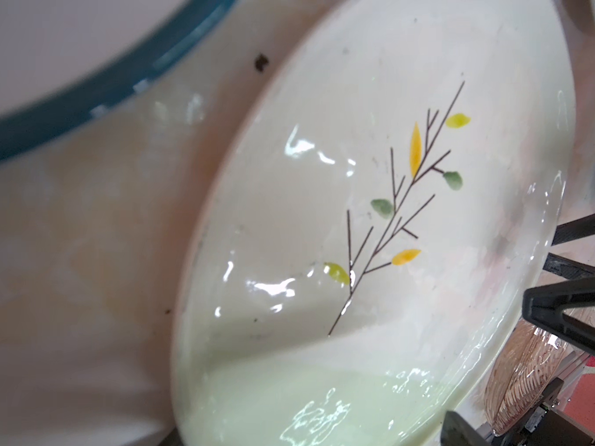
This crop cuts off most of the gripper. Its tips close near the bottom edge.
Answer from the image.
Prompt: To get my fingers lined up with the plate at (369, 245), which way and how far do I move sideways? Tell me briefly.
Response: Just about 0.6 inches to the right.

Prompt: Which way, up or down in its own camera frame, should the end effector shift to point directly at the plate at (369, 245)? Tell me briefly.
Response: Nudge it up.

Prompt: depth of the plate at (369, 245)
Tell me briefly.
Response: I'd estimate 3.9 inches.

